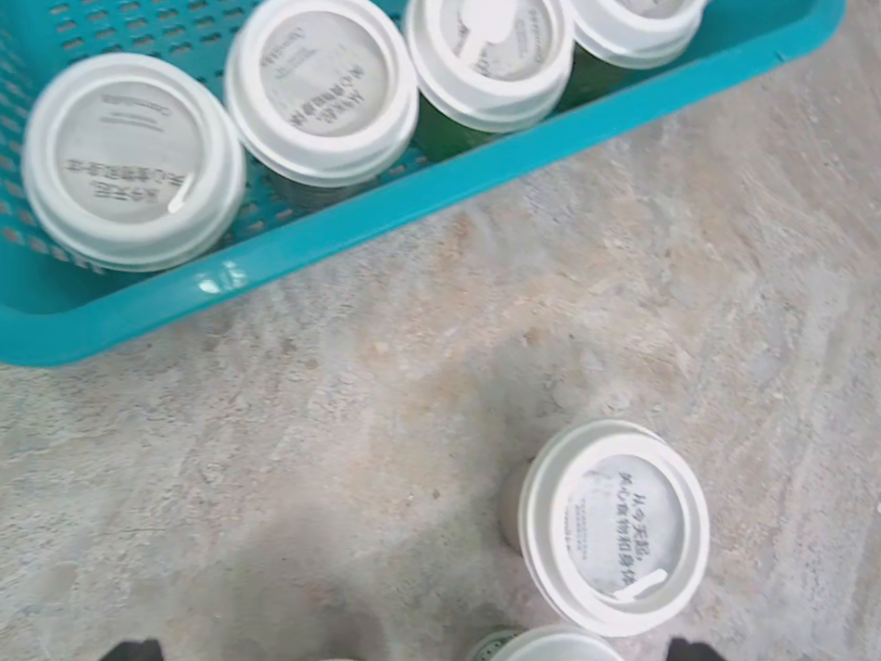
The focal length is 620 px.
Tell me if the yogurt cup at 605,505 would slide into a 2 in opening without touching the sides.
no
What's the distance from my viewpoint to the yogurt cup at 605,505 (inches)? Number only.
9.0
